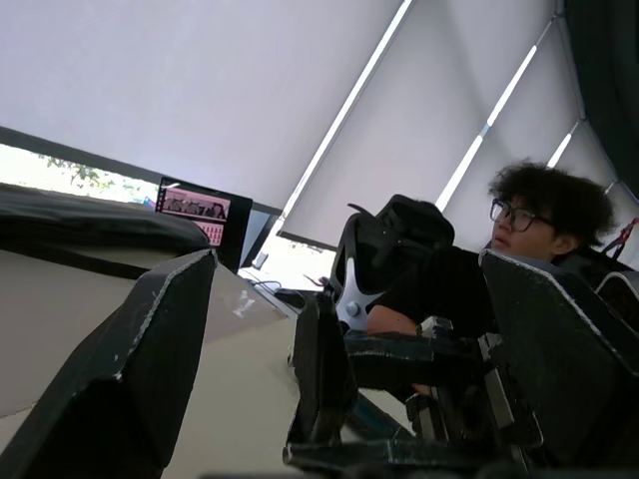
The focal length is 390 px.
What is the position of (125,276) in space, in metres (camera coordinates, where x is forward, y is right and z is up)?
(0.499, -0.247, -0.049)

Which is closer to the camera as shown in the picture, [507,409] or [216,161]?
[507,409]

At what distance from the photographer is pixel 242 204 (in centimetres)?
118.1

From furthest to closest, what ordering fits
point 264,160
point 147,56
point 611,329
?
point 264,160, point 147,56, point 611,329

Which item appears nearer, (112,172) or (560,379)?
(560,379)

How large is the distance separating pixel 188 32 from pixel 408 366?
3.192 ft

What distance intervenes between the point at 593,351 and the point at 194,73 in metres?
1.05

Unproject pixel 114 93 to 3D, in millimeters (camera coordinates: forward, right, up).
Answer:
(813, -426, 299)

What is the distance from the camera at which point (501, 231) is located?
2.984 ft

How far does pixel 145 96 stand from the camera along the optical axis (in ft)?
2.87

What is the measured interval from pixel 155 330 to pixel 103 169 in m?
0.91

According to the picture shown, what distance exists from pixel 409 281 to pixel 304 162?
2.248 ft

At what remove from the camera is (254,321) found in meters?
0.60

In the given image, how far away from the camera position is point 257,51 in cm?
109.2

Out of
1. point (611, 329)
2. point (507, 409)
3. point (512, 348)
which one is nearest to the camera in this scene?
point (611, 329)

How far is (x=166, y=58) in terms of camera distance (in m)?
0.89

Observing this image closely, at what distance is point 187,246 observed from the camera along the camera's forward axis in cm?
66.9

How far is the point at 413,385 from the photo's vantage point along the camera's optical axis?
0.17 metres

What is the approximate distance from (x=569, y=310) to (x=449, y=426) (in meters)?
0.11

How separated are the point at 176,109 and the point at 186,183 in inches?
7.22

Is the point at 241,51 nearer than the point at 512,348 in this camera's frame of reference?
No

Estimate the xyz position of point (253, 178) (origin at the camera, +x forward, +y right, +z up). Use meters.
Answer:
(1.312, -0.223, 0.198)

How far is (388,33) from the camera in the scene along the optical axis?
146.4 centimetres
